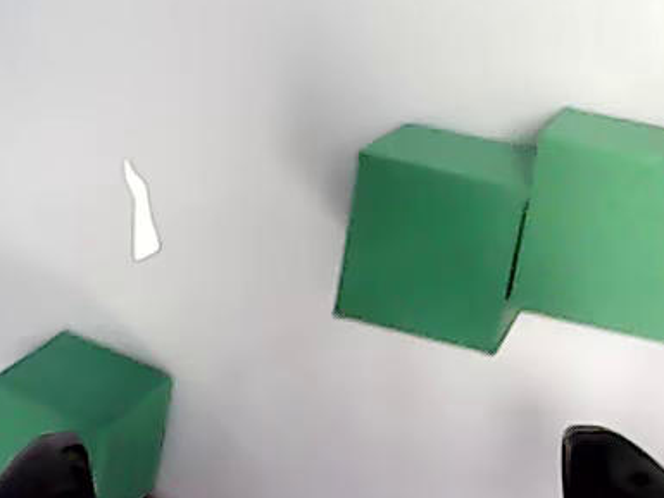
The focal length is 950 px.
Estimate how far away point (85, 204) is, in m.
0.136
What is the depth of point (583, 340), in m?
0.122
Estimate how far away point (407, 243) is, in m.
0.111
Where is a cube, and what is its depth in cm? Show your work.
Position in the image: (623, 193)
Endpoints: (593, 325), (635, 123)
Apparent size = sqrt((635 - 593)^2 + (325 - 123)^2) = 206 px
True size: about 2.4 cm
Distance = focal length * true size / apparent size = 950 * 2.4 / 206 = 11.1 cm
